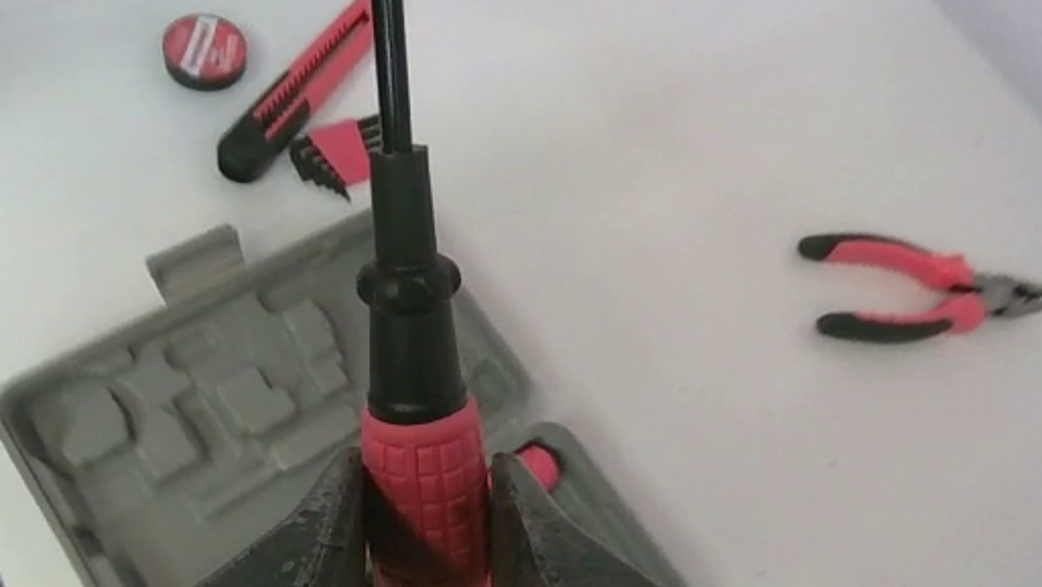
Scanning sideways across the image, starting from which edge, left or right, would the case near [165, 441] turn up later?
right
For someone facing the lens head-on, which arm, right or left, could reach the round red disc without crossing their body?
right
